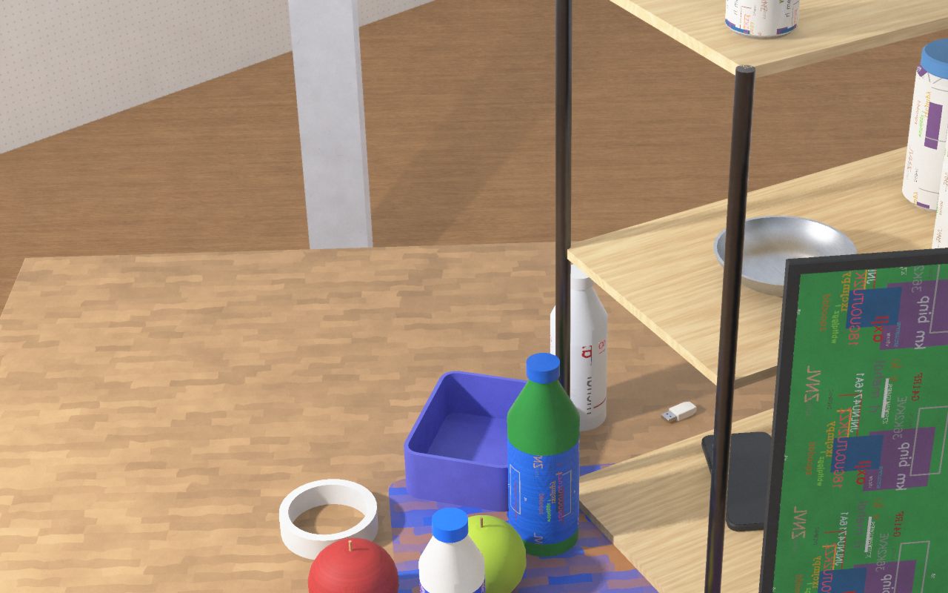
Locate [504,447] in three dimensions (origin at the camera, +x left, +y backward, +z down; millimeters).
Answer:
(-31, -1713, 154)

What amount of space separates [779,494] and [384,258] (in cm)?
87.1

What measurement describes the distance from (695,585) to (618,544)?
9.0 centimetres

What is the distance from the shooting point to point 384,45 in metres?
4.197

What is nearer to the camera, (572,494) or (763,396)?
(572,494)

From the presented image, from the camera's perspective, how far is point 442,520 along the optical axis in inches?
54.38

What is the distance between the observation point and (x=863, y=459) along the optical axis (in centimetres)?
126.9

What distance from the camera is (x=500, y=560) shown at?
1.479 m

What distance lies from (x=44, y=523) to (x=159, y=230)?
1824mm

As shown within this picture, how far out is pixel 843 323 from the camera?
120.3cm

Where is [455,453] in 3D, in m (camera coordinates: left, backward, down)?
(0.019, -1.707, 0.159)

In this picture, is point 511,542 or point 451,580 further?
point 511,542

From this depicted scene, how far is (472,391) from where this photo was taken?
1748 mm

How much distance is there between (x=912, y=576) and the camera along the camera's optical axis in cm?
133.5

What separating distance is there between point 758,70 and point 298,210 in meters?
2.346

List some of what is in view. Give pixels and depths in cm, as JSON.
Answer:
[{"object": "plug", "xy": [679, 412], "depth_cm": 174.8}]

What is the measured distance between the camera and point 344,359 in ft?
6.119

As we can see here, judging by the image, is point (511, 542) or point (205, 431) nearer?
point (511, 542)
